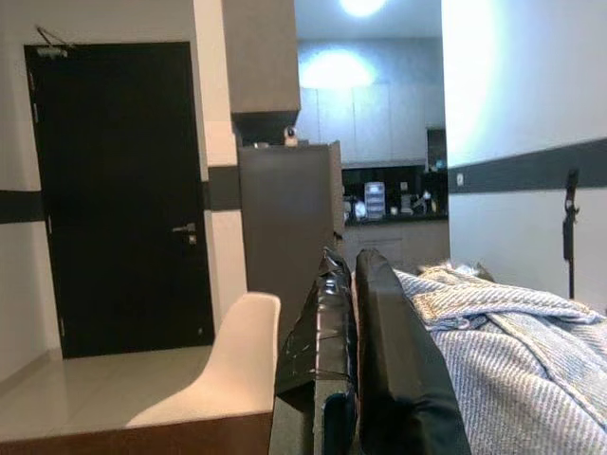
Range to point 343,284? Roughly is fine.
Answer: 0.08 metres
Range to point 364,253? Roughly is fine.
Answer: 0.09 metres
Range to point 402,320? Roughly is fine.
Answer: 0.07 metres
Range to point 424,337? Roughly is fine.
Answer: 0.07 metres
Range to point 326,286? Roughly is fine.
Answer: 0.08 metres
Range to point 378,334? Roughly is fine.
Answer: 0.07 metres
